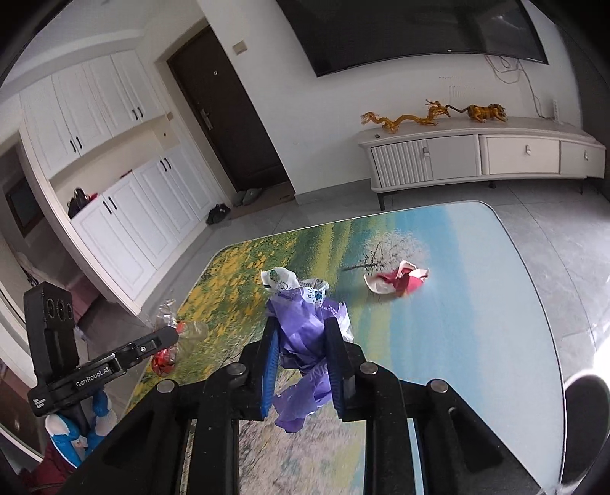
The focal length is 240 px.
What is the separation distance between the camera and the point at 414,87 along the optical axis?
2.933 feet

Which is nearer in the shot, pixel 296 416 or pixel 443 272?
pixel 296 416

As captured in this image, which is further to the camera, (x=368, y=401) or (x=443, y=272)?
(x=443, y=272)

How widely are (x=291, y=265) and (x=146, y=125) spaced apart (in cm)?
251.0

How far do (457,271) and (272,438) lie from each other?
0.279 m

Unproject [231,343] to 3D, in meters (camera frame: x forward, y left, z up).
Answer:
(0.308, 0.098, -0.109)

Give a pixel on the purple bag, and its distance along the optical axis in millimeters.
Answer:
[297, 335], 109 millimeters

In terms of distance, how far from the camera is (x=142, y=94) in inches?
57.38

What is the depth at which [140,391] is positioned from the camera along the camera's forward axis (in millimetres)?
291

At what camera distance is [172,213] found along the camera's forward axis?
1948mm

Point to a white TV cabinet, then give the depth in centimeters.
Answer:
(477, 156), 83.9 centimeters

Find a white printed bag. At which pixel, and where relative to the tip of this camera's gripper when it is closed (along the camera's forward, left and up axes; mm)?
(282, 280), offset (161, 24, 18)

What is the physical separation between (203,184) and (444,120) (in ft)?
7.519

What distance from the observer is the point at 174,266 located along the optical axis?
1.942m

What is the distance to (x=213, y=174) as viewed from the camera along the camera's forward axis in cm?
228.8

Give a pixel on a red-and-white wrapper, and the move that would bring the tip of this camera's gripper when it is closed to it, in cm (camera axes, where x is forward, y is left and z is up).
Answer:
(400, 282), offset (11.0, -10.7, 1.8)

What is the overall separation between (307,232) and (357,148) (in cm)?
112.4

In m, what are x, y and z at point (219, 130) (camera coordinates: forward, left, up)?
(2.082, 0.870, 1.435)

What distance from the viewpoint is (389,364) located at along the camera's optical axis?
202 millimetres

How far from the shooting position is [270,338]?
0.099 meters

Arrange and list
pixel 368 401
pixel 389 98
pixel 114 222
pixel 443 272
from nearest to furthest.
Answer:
pixel 368 401, pixel 443 272, pixel 389 98, pixel 114 222
